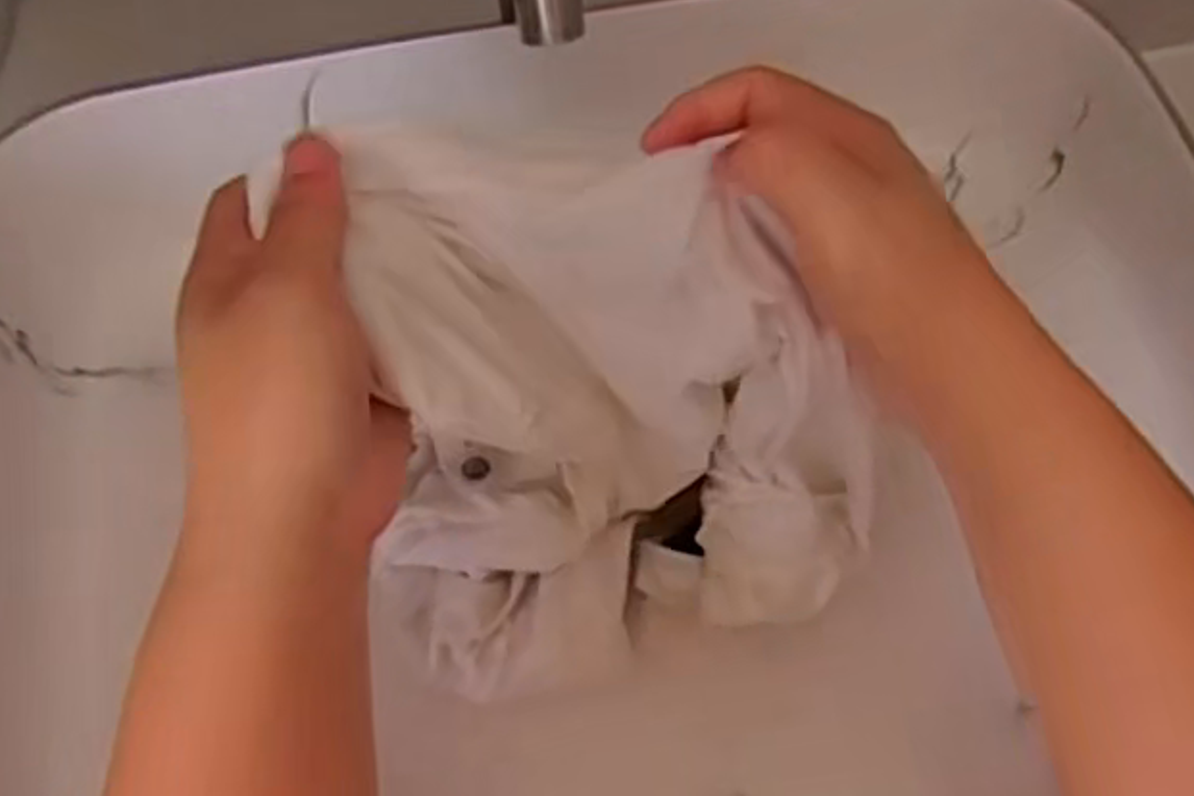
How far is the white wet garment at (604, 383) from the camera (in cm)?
40.1
